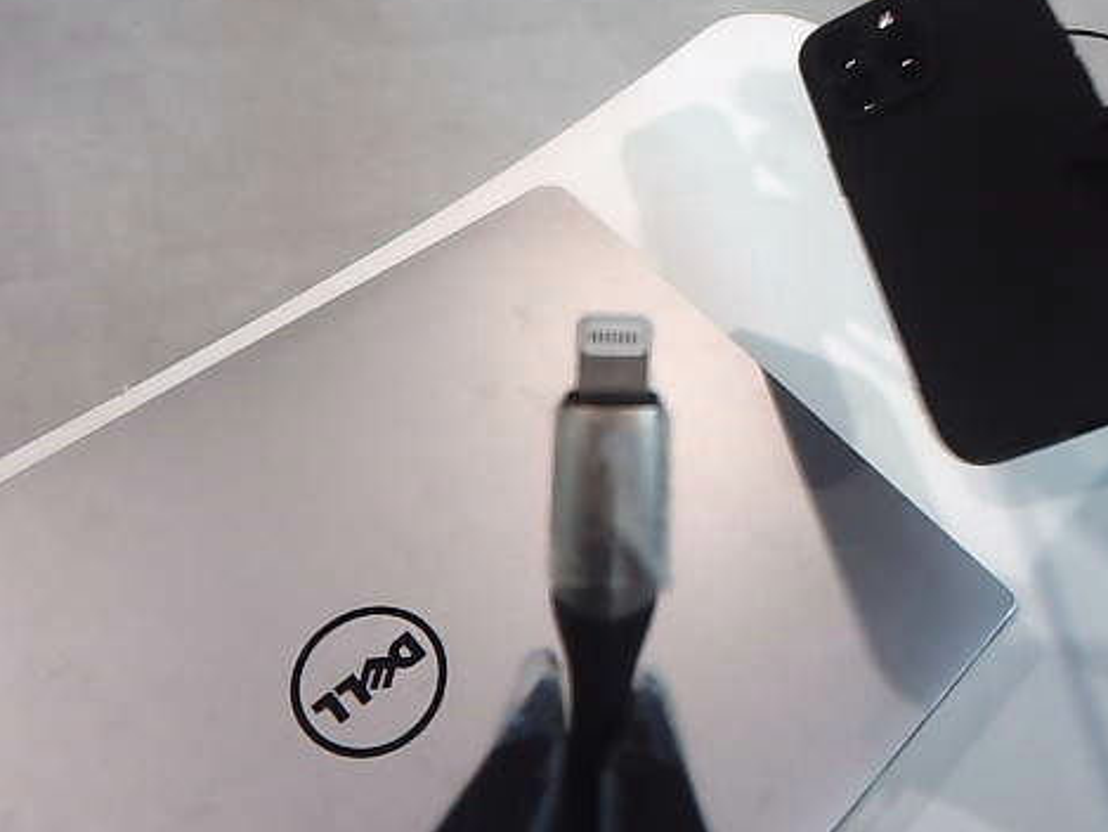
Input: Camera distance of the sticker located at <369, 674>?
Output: 29.0cm.
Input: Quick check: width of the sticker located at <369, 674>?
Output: 4.0cm.
